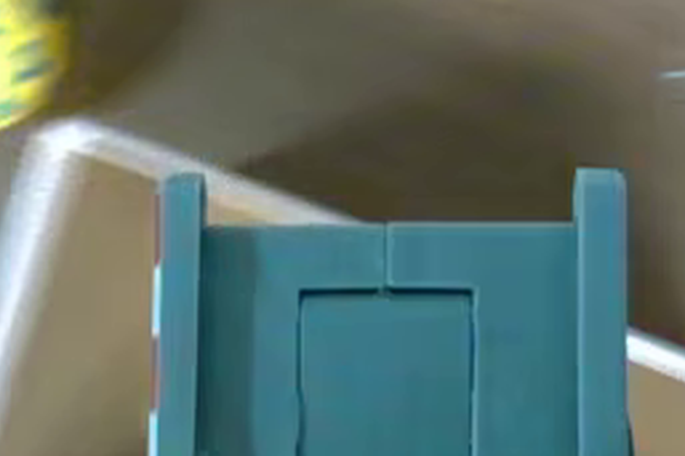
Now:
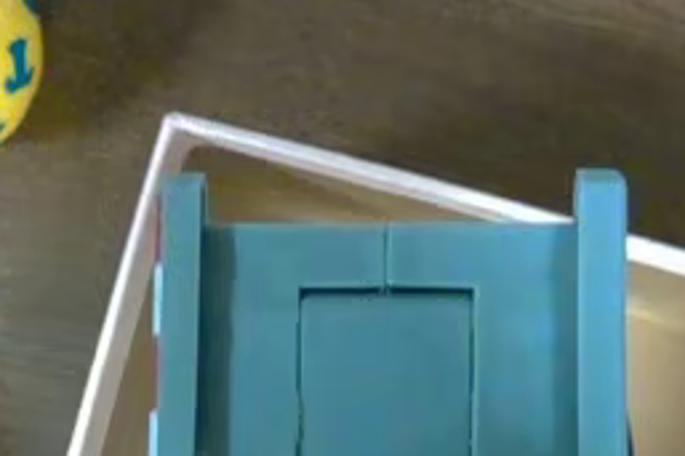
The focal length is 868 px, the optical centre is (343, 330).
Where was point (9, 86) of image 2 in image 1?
[20, 77]
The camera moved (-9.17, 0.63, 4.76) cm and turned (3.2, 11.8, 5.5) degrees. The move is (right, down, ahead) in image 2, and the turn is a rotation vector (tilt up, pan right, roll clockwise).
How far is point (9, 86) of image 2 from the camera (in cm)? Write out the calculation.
Same point in image 1: (20, 77)
Lens distortion: small
Corrected for the turn = (20, 77) rotated by (-3.2, -11.8, -5.5) degrees = (-221, 148)
Disparity in x = -221 - 9 = -230 px
Pixels from centre = -221 - 343 = -564 px
Depth = (focal length * move right - pixels from centre * move ahead) / disparity = (868 * (-9.17) - (-564) * 4.76) / (-230) = (-7959.56 - (-2684.64)) / (-230) = -5274.92 / (-230) = 22.9 cm
